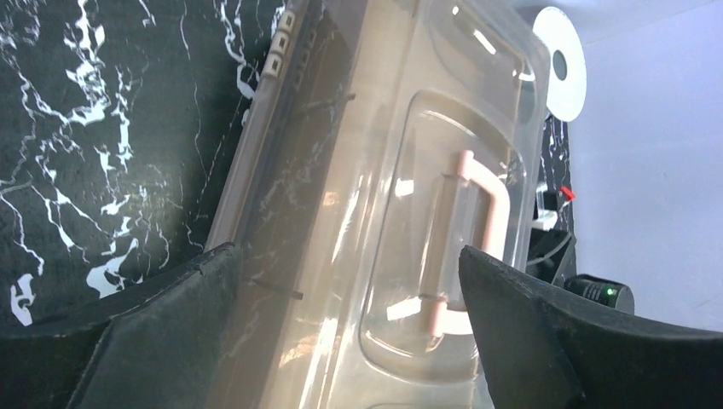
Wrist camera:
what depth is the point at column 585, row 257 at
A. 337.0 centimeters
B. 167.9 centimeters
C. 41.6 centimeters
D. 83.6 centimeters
D
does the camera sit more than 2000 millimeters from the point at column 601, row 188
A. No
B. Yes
A
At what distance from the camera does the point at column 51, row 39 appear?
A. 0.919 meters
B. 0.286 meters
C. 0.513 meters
B
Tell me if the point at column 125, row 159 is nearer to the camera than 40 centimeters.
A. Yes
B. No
A
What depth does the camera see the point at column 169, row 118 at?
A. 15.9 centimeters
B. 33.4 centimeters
B
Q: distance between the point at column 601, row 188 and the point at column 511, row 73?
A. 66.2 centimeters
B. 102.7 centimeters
A
